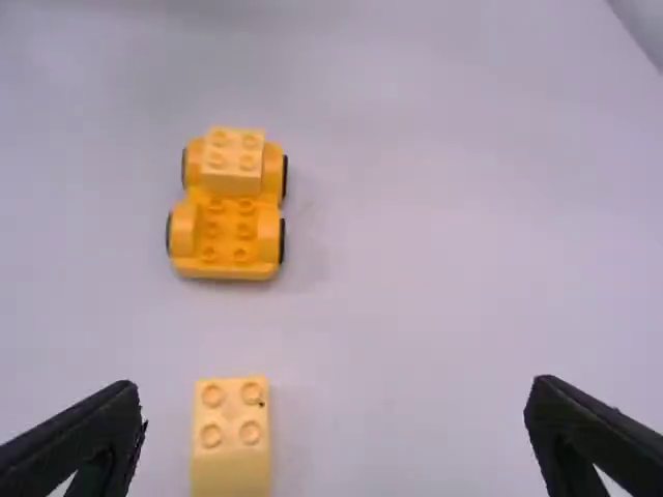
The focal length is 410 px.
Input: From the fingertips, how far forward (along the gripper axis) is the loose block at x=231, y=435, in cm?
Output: 4.7 centimeters.
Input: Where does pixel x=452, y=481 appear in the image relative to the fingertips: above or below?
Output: Below.
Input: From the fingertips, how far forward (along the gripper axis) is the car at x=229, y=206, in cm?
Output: 14.5 centimeters.
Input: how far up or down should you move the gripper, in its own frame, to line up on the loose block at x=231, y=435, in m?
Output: 0.068 meters down.
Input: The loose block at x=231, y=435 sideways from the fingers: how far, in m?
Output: 0.043 meters to the left.
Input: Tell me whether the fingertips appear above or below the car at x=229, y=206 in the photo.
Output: Below.
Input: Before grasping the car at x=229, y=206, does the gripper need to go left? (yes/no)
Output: Yes.
